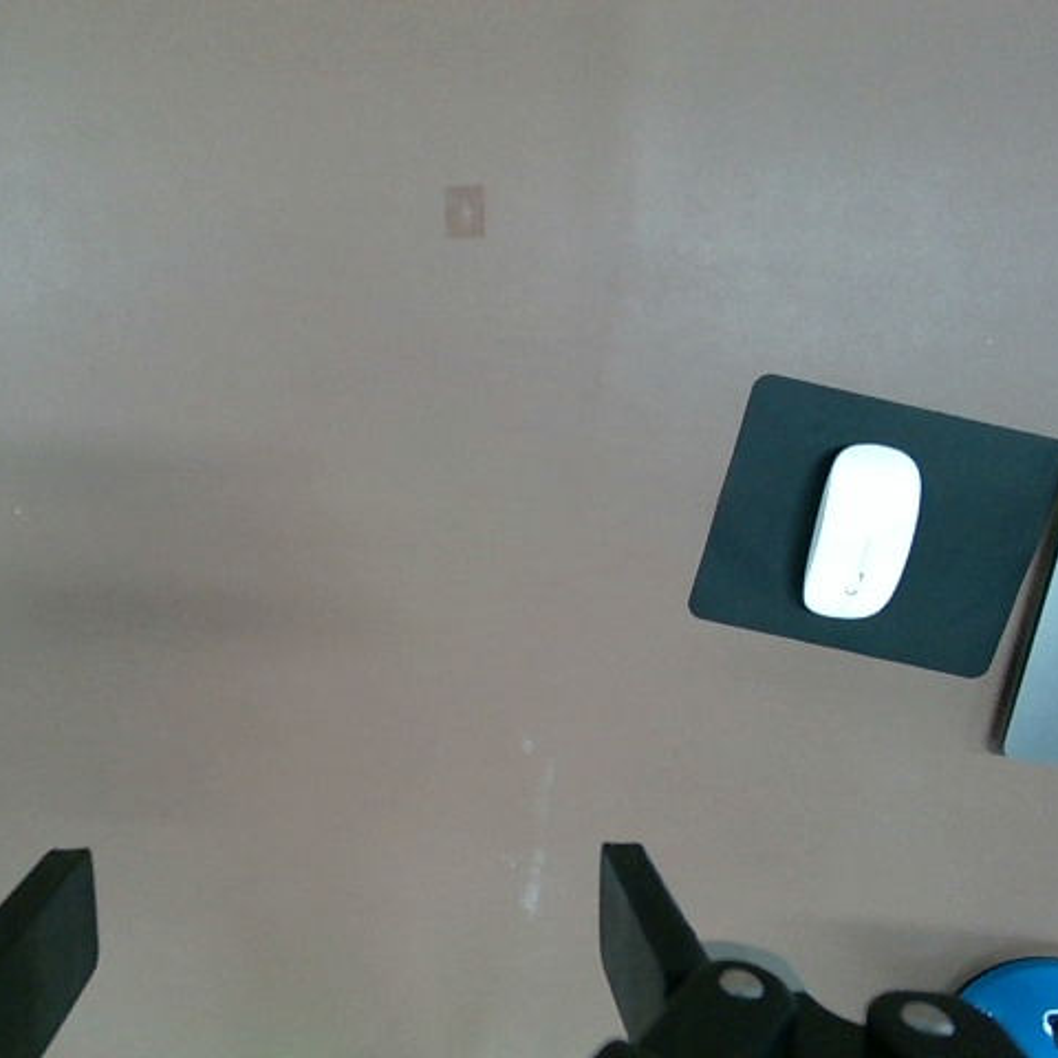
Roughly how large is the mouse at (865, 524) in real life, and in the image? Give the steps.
True size ≈ 11.2 cm
Opposite edges: (842, 618), (885, 445)
Size in pixels = √((885 − 842)² + (618 − 445)²) = 178 px
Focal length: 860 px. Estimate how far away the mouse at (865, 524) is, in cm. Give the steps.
Distance = focal length × true size ÷ size in pixels = 860 × 11.2 ÷ 178 = 54.1 cm
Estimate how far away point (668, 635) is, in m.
0.567
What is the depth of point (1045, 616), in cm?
54.8
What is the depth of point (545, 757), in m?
0.588
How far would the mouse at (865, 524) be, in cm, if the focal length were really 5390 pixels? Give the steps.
Distance = focal length × true size ÷ size in pixels = 5390 × 11.2 ÷ 178 = 339.1 cm
